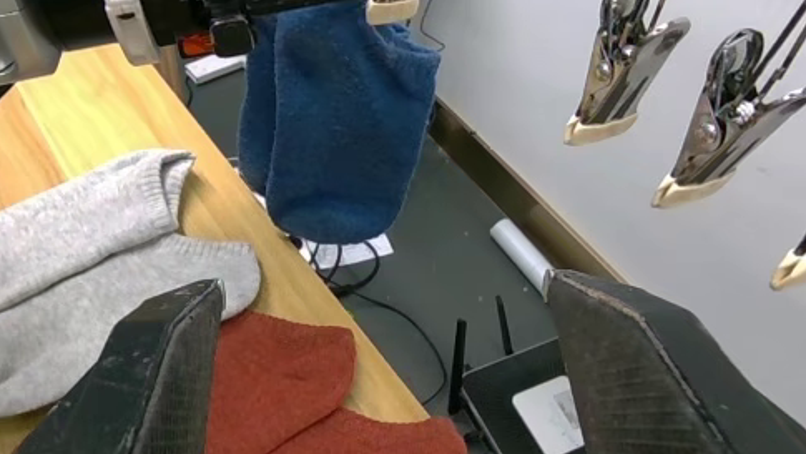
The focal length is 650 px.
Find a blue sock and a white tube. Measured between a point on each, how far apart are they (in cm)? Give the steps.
Blue sock: at (354, 80), depth: about 34.1 cm
White tube: at (506, 233), depth: about 123.0 cm
Difference across the image: about 33.0 cm
Depth difference = 123.0 - 34.1 = 88.9 cm
Total distance = sqrt(difference across the image^2 + depth difference^2) = sqrt(33.0^2 + 88.9^2) = 94.8 cm
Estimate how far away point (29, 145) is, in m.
0.455
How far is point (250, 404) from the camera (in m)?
0.325
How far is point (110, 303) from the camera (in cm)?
36.5
